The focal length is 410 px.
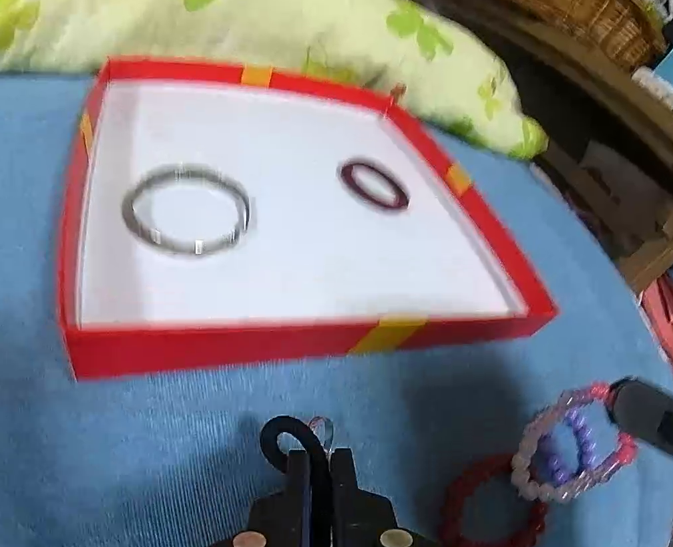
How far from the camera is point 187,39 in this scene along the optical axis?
31.1 cm

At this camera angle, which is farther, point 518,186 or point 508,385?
point 518,186

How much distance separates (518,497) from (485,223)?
19.5 centimetres

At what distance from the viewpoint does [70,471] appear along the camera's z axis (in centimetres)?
10.2

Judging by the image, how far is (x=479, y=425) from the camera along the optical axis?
18.6 centimetres

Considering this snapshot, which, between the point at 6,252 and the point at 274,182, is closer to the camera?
the point at 6,252

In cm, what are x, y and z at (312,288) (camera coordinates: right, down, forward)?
(-1.1, 0.7, 19.7)

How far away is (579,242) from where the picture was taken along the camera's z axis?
1.543ft

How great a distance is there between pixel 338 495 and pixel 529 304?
8.47 inches

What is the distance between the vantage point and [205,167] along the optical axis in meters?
0.231

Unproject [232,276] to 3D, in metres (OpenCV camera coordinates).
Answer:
(-0.047, 0.000, 0.182)

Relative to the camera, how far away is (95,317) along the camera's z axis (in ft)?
0.460

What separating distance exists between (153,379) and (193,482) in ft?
0.137

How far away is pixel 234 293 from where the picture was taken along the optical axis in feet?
0.576

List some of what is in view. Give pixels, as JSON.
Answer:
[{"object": "pink bead bracelet", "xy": [567, 452]}, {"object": "black cord", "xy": [283, 427]}]

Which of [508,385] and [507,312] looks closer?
[508,385]

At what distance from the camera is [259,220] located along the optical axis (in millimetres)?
215

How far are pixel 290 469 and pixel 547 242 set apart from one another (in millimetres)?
391
